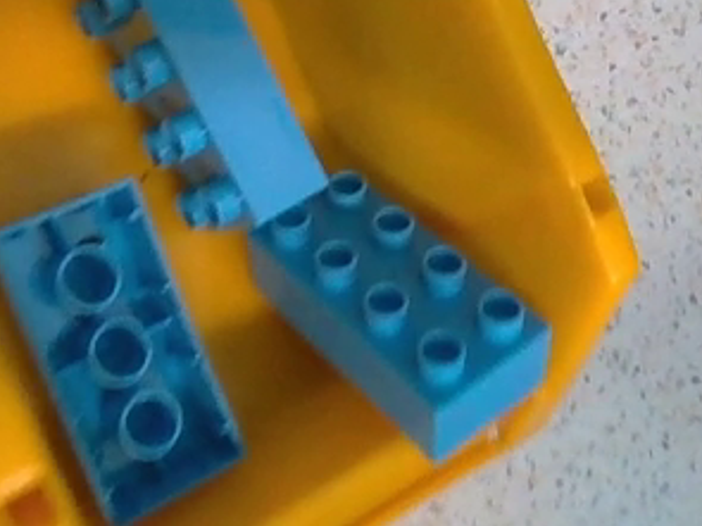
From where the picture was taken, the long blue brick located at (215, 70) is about 18.6 centimeters away.
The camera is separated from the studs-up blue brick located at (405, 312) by 18.6 centimeters.
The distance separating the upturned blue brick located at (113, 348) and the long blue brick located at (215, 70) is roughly 6.0 centimeters.
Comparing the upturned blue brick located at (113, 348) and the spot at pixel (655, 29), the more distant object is the spot at pixel (655, 29).
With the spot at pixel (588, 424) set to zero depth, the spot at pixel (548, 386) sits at -6.7 centimeters.
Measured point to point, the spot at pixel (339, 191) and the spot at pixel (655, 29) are 13.3 centimeters apart.
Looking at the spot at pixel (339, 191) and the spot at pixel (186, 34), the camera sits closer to the spot at pixel (186, 34).
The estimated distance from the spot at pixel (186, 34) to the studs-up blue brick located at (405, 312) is 7.1 centimeters.
